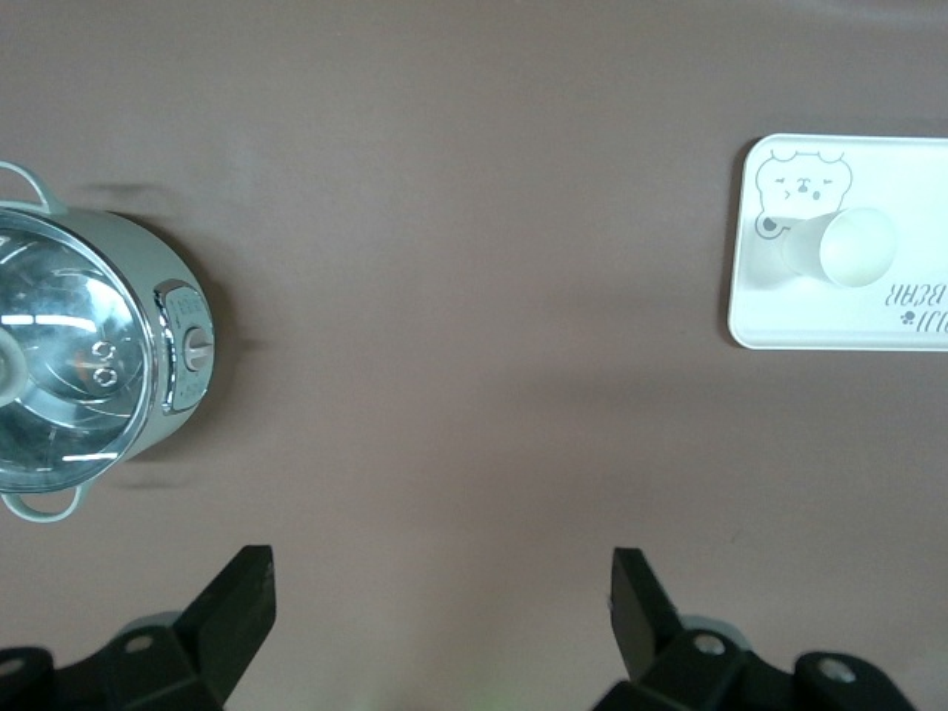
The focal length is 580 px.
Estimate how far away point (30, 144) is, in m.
0.561
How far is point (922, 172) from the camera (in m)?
0.598
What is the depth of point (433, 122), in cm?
57.2
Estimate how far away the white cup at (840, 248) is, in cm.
54.1
